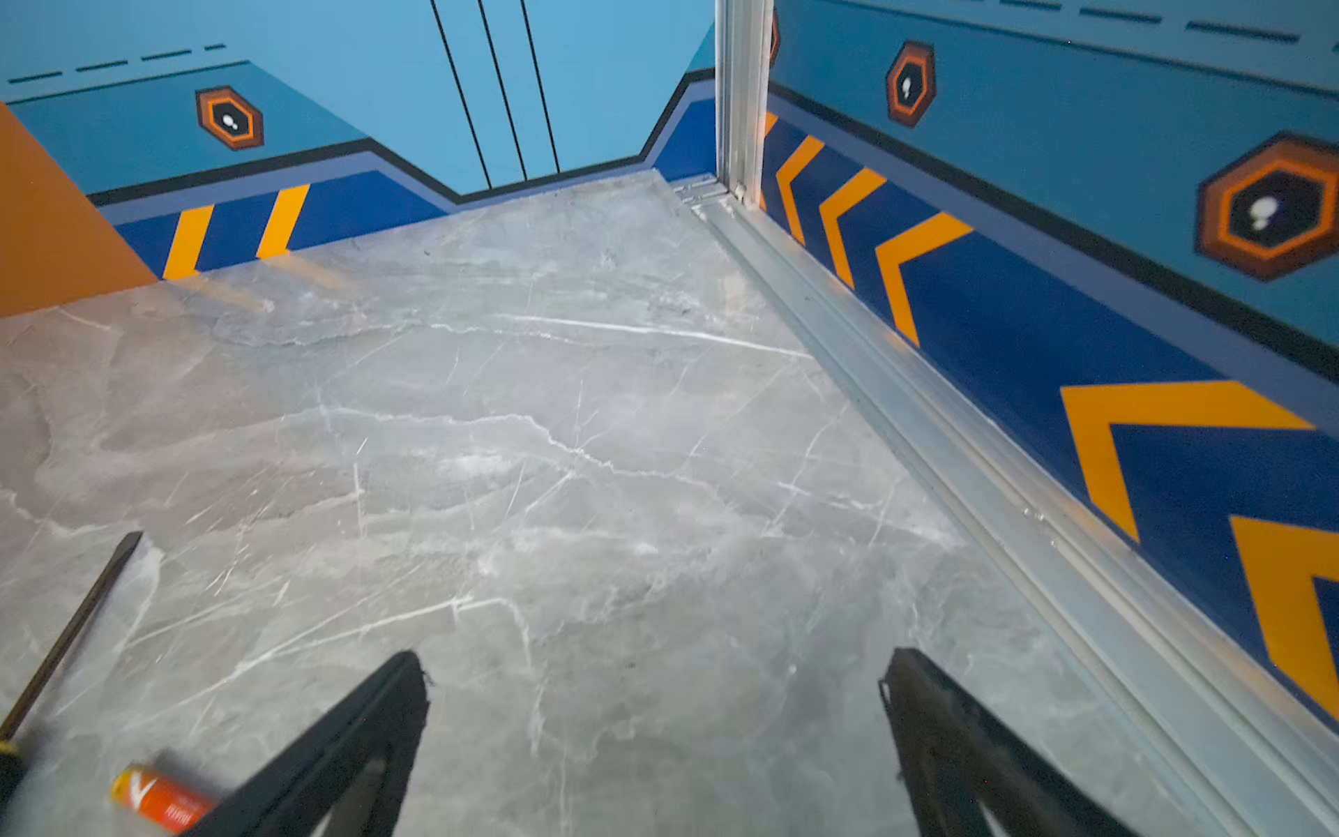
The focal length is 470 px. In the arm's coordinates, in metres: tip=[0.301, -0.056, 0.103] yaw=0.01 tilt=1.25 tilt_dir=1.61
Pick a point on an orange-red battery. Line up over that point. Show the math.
Orange-red battery: pixel (146, 792)
Going straight down, the gripper lands at: (674, 770)
Offset right in the picture: about -0.191 m
Offset up in the picture: about -0.002 m
Picture right, in the arm's axes = (cos(yaw), sin(yaw)) = (cos(0.01), sin(0.01)) = (1.000, 0.010)
Picture up, in the arm's axes = (-sin(yaw), cos(yaw)) = (-0.010, 1.000)
Move = offset right * picture right + offset up * picture up = -0.191 * (1.000, 0.010) + (-0.002) * (-0.010, 1.000) = (-0.191, -0.004) m
Target = tip + move = (0.301, -0.056) + (-0.191, -0.004) = (0.110, -0.060) m
Distance to move = sqrt((-0.191)^2 + (-0.004)^2) = 0.191 m
Lined up to begin with (within 0.02 m)? 0.191 >= 0.02, so no
